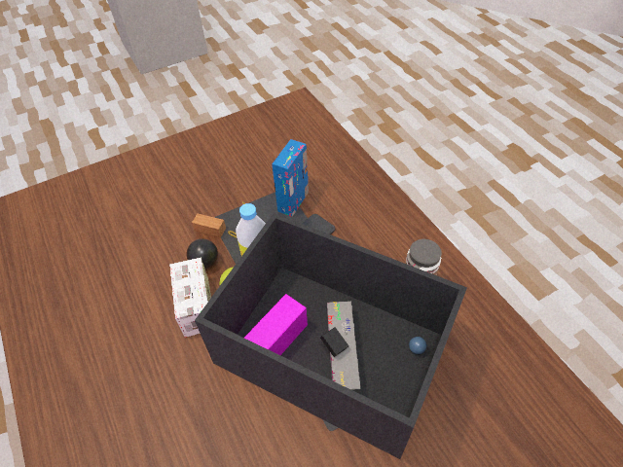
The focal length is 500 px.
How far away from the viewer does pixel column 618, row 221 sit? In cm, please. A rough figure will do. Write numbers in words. two hundred twenty-four centimetres
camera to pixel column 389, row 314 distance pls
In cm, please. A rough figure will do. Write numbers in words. one hundred centimetres
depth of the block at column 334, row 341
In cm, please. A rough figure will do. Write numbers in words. ninety centimetres
